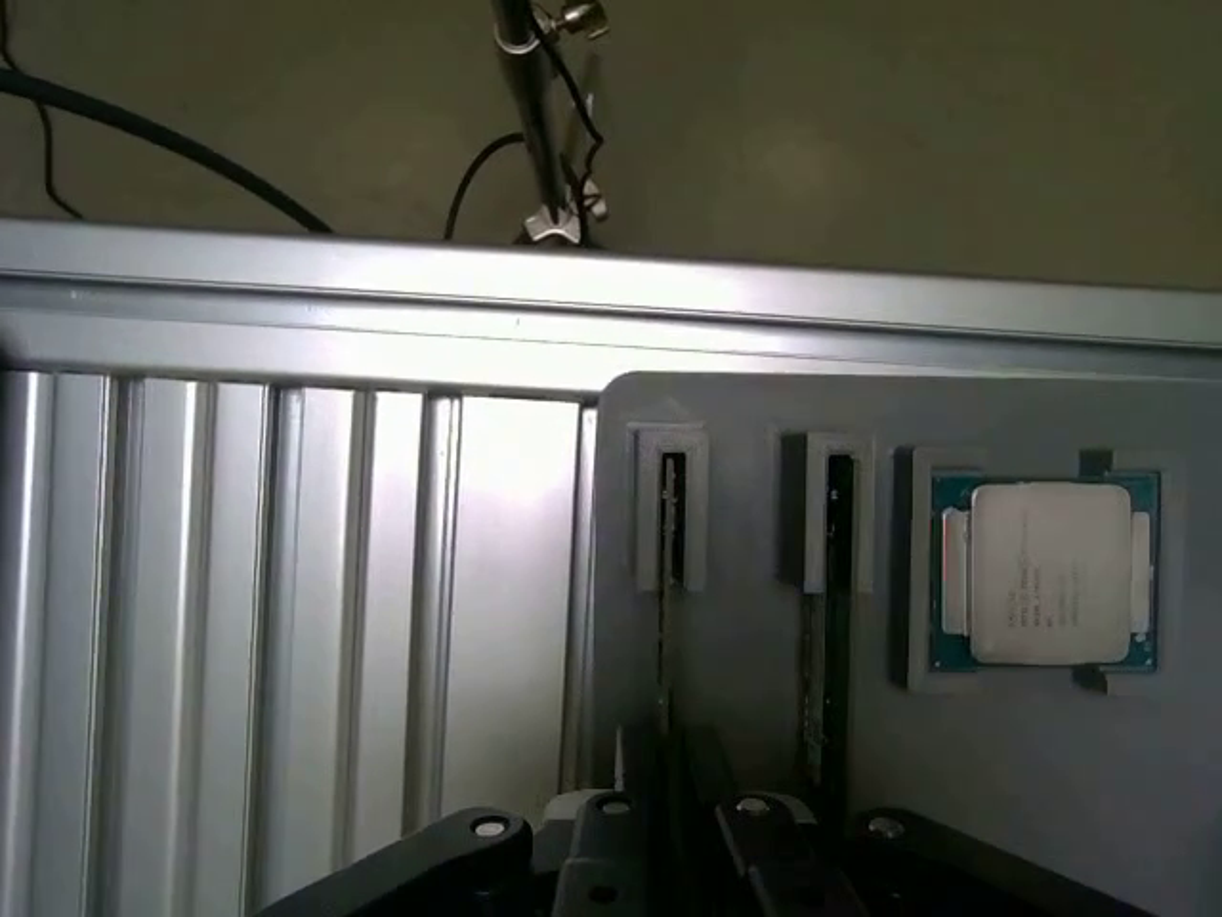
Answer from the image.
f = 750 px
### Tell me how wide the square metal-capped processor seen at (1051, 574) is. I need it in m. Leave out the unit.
0.037

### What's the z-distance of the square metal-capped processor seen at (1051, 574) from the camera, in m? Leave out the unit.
0.171

